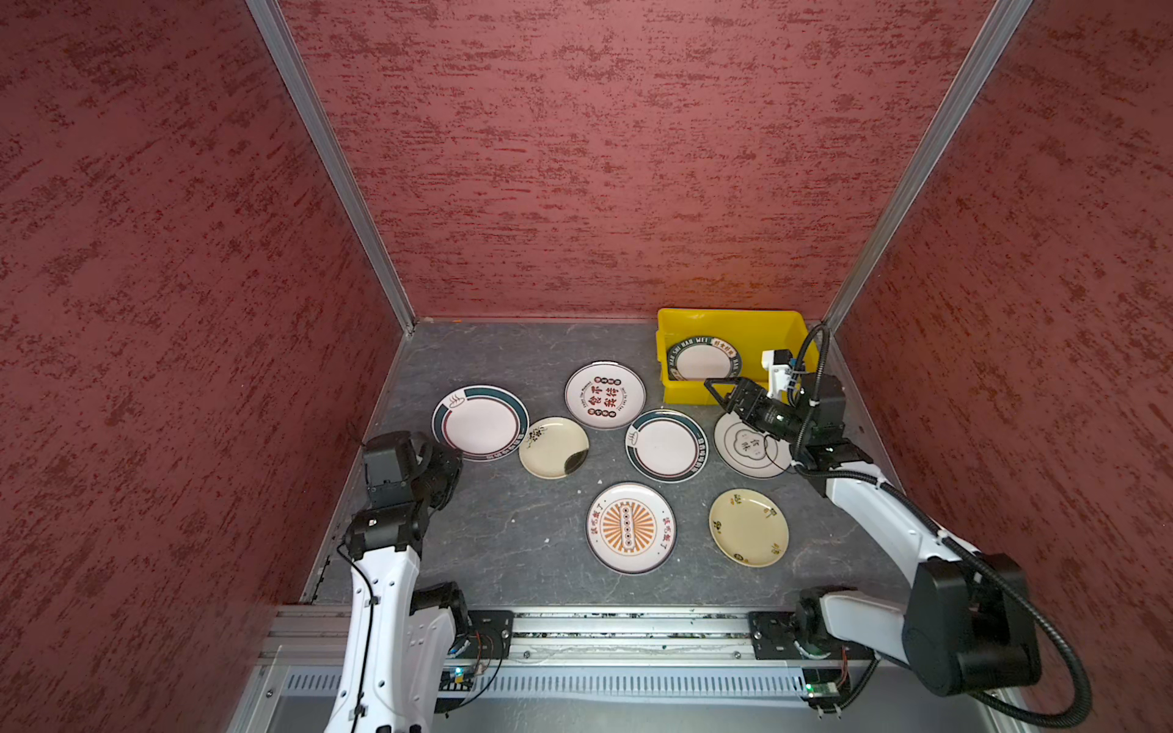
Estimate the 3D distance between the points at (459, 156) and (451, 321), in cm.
47.9
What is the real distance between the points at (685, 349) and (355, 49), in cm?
91.4
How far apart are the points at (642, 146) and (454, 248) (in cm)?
51.5
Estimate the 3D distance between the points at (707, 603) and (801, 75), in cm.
97.2
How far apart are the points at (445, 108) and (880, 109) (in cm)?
84.0
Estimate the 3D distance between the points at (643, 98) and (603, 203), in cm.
22.9
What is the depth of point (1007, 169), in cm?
74.8
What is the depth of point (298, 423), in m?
0.826
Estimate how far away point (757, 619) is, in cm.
77.0
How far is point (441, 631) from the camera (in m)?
0.610
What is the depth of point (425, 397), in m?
1.078
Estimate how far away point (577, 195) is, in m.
0.986
